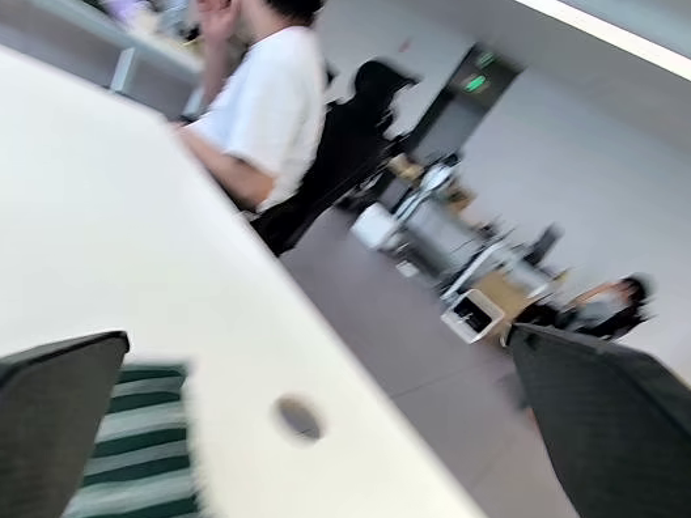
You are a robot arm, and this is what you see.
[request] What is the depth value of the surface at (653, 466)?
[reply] It's roughly 5.5 cm from the lens.
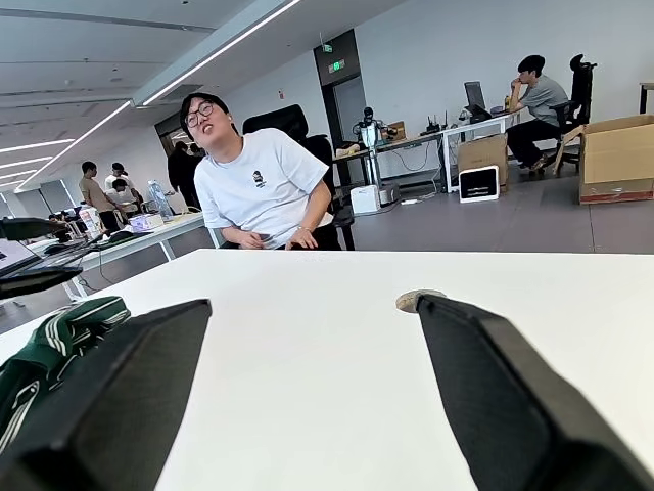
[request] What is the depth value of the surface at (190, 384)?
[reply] It's roughly 8.5 cm from the lens.
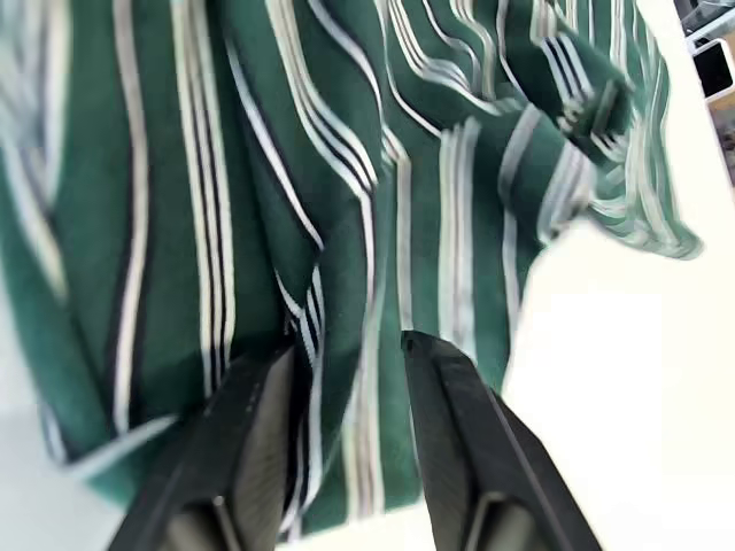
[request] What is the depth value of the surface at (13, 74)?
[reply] It's roughly 7.5 cm from the lens.
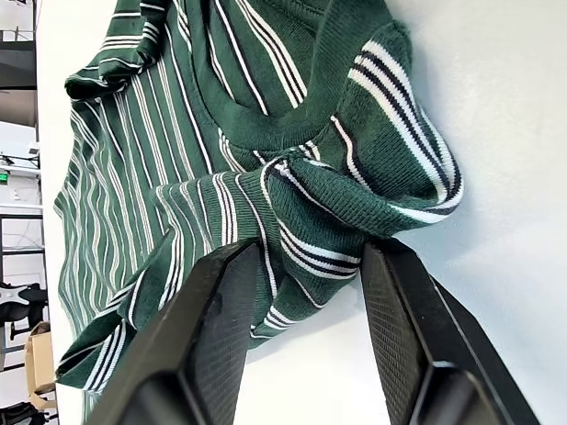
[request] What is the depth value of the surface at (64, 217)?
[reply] It's roughly 38.3 cm from the lens.
